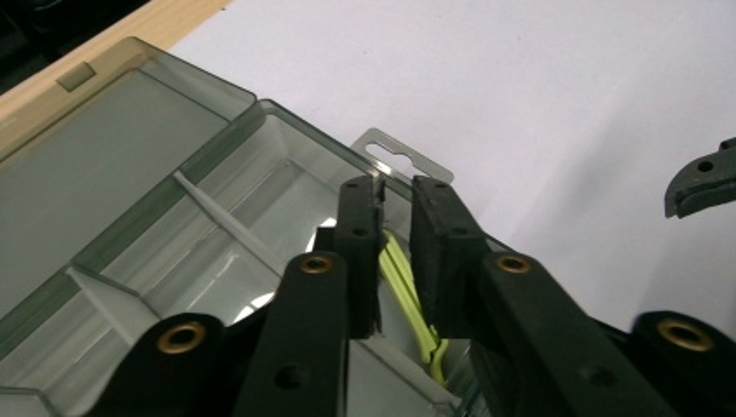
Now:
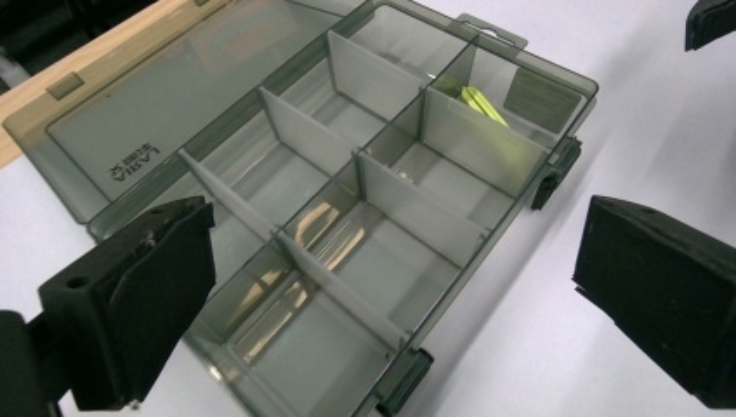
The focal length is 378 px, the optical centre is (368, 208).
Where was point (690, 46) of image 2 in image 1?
[672, 213]
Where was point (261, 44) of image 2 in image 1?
[139, 144]
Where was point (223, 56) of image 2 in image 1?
[90, 161]
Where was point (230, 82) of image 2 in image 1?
[91, 201]
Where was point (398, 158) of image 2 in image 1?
hidden
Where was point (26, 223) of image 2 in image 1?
out of view
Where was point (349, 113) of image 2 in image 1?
[232, 254]
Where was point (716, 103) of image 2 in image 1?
[706, 239]
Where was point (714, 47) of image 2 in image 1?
[702, 153]
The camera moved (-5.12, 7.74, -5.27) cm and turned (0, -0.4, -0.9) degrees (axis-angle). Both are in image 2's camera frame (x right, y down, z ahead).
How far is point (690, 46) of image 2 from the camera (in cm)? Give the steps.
Match in image 1: (672, 213)
Lens distortion: small
Corrected for the turn = (672, 213) rotated by (0, 0.4, 0.9) degrees = (676, 218)
Parallax in y = 218 - 46 = 172 px
Pixels from centre = 218 - 208 = 10 px
Depth = (focal length * move down - pixels from centre * move ahead) / parallax = (378 * 7.74 - 10 * (-5.27)) / 172 = (2925.72 - (-52.7)) / 172 = 2978.42 / 172 = 17.3 cm
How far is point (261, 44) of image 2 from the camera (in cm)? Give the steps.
Match in image 1: (139, 144)
Lens distortion: small
Corrected for the turn = (139, 144) rotated by (0, 0.4, 0.9) degrees = (144, 141)
Parallax in x = 144 - 261 = -117 px
Pixels from centre = 144 - 368 = -224 px
Depth = (focal length * move right - pixels from centre * move ahead) / parallax = (378 * (-5.12) - (-224) * (-5.27)) / (-117) = (-1935.36 - 1180.48) / (-117) = -3115.84 / (-117) = 26.6 cm
